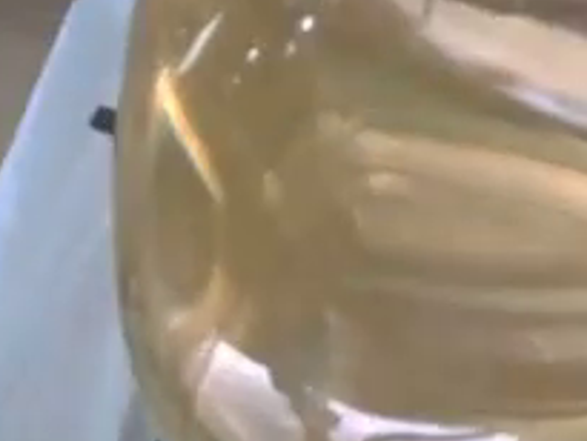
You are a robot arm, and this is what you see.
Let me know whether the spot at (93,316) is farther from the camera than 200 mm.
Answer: yes
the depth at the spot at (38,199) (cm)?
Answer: Estimated at 41.6 cm.
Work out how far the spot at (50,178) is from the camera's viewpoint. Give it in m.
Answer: The spot at (50,178) sits about 0.419 m away.
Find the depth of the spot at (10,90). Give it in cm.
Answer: I'd say 64.7 cm.
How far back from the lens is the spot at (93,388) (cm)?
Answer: Roughly 43.9 cm.
